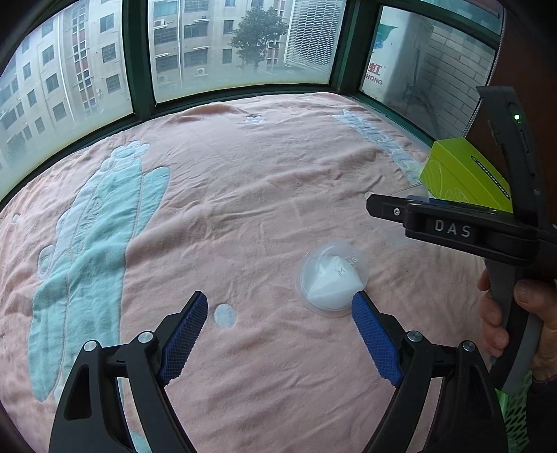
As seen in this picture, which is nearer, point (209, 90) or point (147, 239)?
point (147, 239)

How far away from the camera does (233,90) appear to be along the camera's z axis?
46.1cm

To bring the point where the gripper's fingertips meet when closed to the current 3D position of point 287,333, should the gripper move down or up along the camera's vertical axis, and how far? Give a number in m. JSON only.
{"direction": "down", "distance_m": 0.043}

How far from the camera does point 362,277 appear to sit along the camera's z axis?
19.7cm

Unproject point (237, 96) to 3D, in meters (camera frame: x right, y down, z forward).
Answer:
(-0.104, -0.362, 0.457)

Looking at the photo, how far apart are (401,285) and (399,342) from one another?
5.77 inches

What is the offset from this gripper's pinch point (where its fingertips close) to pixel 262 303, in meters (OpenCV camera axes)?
(-0.013, 0.021, 0.044)

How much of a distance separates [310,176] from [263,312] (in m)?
0.186

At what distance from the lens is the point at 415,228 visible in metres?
0.101

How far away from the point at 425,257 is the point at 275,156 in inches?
9.79

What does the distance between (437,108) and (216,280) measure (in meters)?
1.198

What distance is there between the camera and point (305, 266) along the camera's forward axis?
20.0cm

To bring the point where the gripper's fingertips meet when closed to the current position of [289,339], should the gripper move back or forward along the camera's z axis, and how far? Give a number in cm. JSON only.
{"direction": "forward", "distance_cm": 2.8}

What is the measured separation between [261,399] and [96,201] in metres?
0.321

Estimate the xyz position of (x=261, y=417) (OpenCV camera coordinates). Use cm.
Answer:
(-1.3, 13.4, 11.8)

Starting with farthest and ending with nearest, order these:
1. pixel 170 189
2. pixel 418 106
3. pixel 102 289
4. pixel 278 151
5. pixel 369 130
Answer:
pixel 418 106, pixel 369 130, pixel 278 151, pixel 170 189, pixel 102 289

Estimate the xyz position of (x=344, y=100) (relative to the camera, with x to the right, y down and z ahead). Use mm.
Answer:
(196, -401, 516)

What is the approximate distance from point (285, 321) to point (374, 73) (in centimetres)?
100.3

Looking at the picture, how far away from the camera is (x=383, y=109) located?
0.534 meters

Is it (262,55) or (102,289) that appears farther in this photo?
(262,55)

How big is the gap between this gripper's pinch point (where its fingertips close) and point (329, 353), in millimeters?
76

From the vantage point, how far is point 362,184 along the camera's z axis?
282 mm

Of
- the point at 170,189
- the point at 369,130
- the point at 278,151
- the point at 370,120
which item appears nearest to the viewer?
the point at 170,189

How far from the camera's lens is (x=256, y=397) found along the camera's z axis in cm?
12.8

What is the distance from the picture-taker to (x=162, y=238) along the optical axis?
0.198 m

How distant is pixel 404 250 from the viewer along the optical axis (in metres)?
0.220
